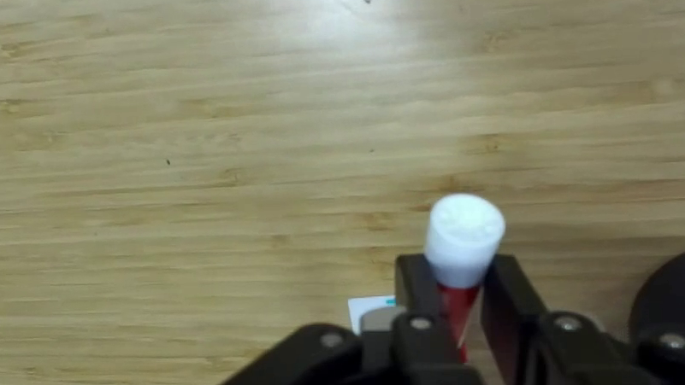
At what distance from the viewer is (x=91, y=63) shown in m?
0.28

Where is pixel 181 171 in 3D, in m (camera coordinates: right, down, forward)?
(-0.072, -0.009, 0.283)

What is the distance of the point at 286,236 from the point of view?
28.3 centimetres

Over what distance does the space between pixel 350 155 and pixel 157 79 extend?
89 mm

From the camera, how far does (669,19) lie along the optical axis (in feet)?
0.74

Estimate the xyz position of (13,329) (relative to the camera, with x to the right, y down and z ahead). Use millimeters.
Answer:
(-172, 72, 327)

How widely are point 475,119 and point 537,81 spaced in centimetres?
2.7

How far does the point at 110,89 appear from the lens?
0.28m

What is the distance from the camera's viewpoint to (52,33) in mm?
273

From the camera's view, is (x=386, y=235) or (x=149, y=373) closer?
(x=386, y=235)

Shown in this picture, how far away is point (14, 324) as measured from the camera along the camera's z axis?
1.071 ft

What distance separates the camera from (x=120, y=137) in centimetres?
28.3

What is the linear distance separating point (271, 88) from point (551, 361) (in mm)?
177

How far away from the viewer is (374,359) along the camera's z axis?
0.12m

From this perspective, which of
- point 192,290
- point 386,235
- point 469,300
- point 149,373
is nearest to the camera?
point 469,300

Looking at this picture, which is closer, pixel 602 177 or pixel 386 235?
pixel 602 177

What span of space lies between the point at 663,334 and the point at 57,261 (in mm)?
278

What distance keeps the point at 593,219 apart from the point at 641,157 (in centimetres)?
3.1

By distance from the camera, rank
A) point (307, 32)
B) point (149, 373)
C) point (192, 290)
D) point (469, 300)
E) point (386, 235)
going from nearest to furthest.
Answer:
point (469, 300) < point (307, 32) < point (386, 235) < point (192, 290) < point (149, 373)

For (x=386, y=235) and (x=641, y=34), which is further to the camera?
(x=386, y=235)

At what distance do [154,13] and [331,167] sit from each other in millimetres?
96

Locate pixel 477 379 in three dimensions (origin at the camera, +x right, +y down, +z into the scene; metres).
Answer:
(0.022, 0.030, 0.100)

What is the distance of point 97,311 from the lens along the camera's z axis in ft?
1.03
